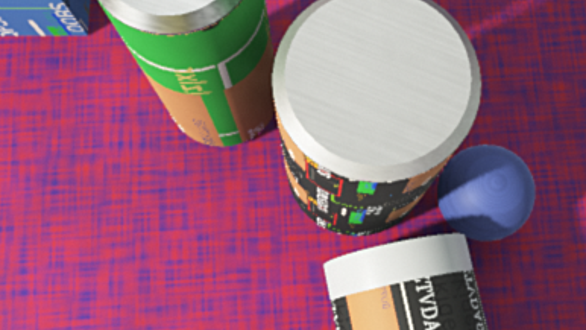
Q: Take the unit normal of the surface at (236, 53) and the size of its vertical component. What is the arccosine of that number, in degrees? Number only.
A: 90
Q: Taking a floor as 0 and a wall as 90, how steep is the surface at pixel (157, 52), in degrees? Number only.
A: 90
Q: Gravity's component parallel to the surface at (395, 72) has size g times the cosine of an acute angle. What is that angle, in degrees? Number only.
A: 90
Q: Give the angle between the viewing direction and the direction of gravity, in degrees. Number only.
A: 14
